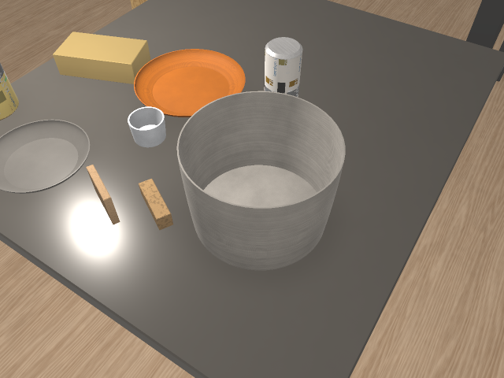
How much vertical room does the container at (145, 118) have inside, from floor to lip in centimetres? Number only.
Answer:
3.3
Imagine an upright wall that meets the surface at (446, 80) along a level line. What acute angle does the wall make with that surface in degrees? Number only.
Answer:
90
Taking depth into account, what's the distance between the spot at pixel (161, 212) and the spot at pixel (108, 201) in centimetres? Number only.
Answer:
6.6
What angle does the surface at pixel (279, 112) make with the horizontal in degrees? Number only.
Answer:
89
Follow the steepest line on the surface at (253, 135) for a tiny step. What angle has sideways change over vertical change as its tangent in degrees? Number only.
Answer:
3
